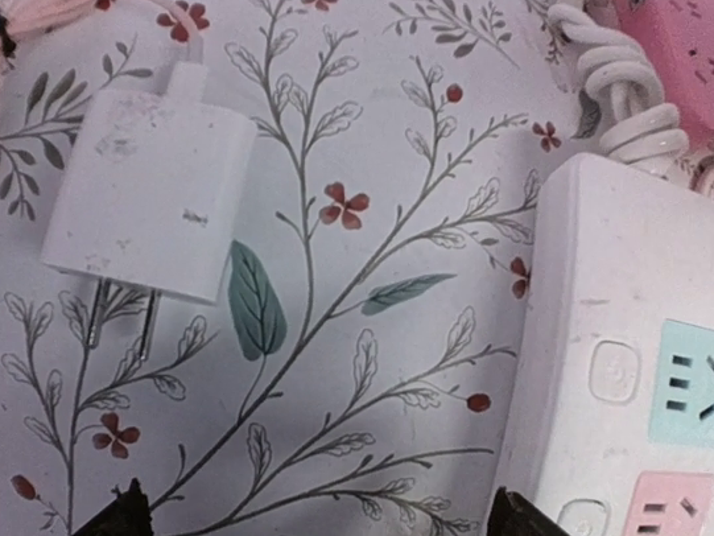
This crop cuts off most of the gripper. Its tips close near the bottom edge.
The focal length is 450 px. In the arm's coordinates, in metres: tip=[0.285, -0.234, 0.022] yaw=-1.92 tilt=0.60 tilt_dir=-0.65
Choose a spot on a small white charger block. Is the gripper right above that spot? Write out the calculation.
Small white charger block: pixel (145, 207)
Where the gripper would land: (307, 496)
Gap right in the image ≈ -0.038 m
Gap up in the image ≈ 0.068 m
Image right, in the arm's axes = (cos(yaw), sin(yaw)) = (cos(-1.92), sin(-1.92)) = (-0.342, -0.940)
Image up, in the arm's axes = (-sin(yaw), cos(yaw)) = (0.940, -0.342)
Move = gap right · image right + gap up · image up = -0.038 · (-0.342, -0.940) + 0.068 · (0.940, -0.342) = (0.077, 0.012) m
Target = tip + move = (0.285, -0.234) + (0.077, 0.012) = (0.362, -0.222) m
Length of the move = √(0.077² + 0.012²) = 0.078 m
Lined up (within 0.02 m)? 0.078 ≥ 0.02, so no
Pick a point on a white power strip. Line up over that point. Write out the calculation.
White power strip: pixel (623, 432)
Where the gripper would land: (307, 496)
Gap right in the image ≈ 0.077 m
Gap up in the image ≈ 0.015 m
Image right, in the arm's axes = (cos(yaw), sin(yaw)) = (cos(-1.92), sin(-1.92)) = (-0.342, -0.940)
Image up, in the arm's axes = (-sin(yaw), cos(yaw)) = (0.940, -0.342)
Move = gap right · image right + gap up · image up = 0.077 · (-0.342, -0.940) + 0.015 · (0.940, -0.342) = (-0.012, -0.078) m
Target = tip + move = (0.285, -0.234) + (-0.012, -0.078) = (0.273, -0.312) m
Length of the move = √((-0.012)² + (-0.078)²) = 0.079 m
Lined up before moving (within 0.02 m)? 0.079 ≥ 0.02, so no
